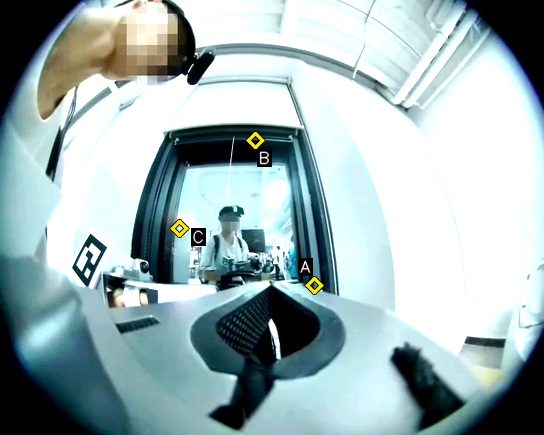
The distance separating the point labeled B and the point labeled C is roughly 62 centimeters.
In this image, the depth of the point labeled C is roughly 62 centimeters.
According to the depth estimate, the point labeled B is 60 centimeters from the camera.
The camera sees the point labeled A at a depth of 42 centimeters.
